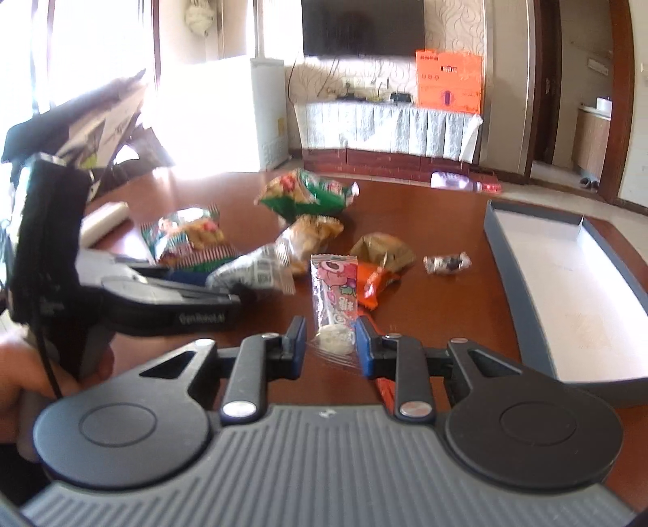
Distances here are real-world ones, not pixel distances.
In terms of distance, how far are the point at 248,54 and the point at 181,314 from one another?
274.7 centimetres

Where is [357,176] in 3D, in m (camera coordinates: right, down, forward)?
(0.204, -0.515, 2.060)

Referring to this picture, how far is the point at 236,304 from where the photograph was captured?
184mm

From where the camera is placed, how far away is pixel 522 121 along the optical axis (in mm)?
1745

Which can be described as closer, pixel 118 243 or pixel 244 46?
pixel 118 243

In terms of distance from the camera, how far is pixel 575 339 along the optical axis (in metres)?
0.200

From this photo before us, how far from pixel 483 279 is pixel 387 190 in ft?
0.876

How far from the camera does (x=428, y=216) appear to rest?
428 millimetres

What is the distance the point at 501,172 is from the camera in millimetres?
1998

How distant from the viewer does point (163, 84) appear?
1.868 m

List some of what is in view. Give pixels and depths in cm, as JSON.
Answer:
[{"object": "pink strip packet", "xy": [334, 292], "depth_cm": 15.5}, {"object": "grey tray", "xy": [538, 283], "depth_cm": 27.4}]

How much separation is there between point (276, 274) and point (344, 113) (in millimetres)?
1839

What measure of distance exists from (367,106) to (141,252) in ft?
5.696

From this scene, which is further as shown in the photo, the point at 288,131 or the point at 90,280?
the point at 288,131

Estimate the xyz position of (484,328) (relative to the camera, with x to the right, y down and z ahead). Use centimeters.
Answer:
(14.0, 7.0, 23.7)

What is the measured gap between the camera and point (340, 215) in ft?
1.440

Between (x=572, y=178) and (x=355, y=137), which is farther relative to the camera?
(x=572, y=178)

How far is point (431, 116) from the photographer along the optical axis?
64.37 inches
